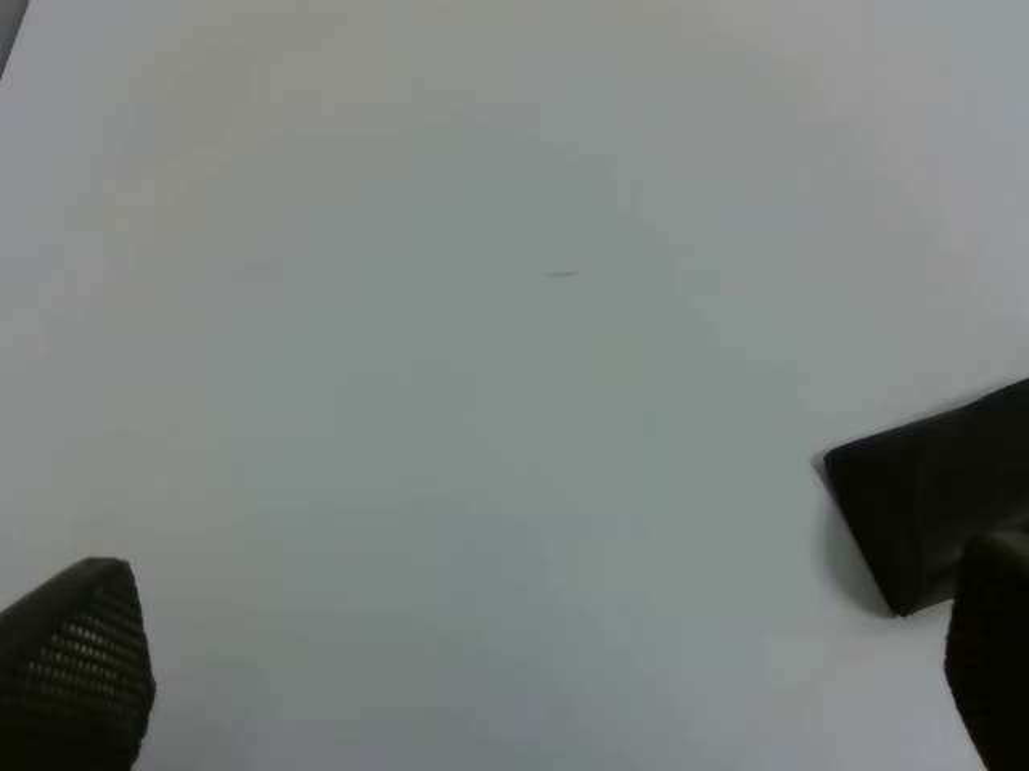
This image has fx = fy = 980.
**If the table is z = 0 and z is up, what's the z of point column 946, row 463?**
1.0 in

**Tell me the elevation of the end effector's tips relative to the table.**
9.3 in

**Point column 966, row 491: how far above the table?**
1.1 in

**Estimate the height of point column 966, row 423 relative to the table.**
0.9 in

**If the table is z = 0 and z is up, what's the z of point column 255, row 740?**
0.0 in

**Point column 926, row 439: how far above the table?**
0.9 in

